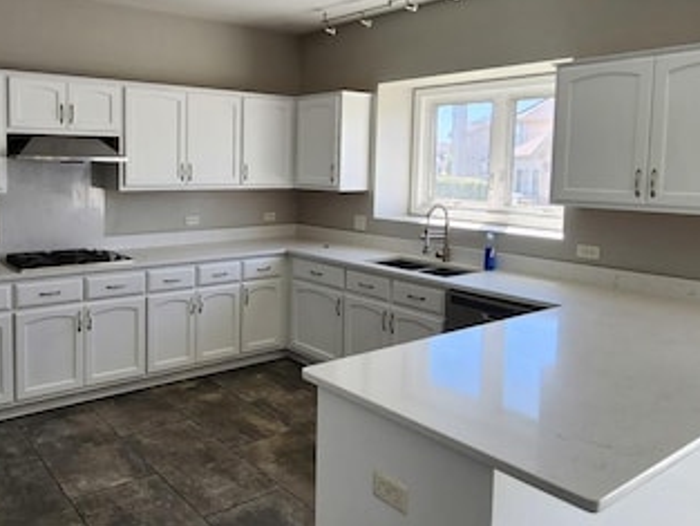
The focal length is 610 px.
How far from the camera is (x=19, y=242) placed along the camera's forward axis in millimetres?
3659

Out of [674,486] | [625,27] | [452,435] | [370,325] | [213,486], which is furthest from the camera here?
[370,325]

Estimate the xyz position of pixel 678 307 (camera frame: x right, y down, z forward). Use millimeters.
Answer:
(1441, 181, 3219)

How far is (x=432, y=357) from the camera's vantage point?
2190 millimetres

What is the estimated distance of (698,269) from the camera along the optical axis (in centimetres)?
336

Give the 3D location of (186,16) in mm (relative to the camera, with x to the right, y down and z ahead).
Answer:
(-1256, -1883, 4367)

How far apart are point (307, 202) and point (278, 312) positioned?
116 centimetres

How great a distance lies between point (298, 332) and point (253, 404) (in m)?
0.85

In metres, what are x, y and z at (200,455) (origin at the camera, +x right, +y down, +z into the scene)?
(-0.81, 1.00, 3.19)

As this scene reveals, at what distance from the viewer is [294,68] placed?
5.24m

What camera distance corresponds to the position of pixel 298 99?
189 inches

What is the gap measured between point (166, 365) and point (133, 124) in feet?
5.39

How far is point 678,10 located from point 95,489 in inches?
142

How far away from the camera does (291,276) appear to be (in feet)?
15.3

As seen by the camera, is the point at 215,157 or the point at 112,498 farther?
the point at 215,157

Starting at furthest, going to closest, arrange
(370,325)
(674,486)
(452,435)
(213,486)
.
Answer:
1. (370,325)
2. (213,486)
3. (674,486)
4. (452,435)

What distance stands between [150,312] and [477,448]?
2.82m

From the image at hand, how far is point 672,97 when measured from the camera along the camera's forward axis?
302 centimetres

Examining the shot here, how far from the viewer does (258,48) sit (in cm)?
492

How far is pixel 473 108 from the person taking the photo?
451 cm

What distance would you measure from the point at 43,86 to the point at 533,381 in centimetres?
310

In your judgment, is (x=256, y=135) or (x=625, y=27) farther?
(x=256, y=135)

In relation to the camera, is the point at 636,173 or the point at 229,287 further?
the point at 229,287
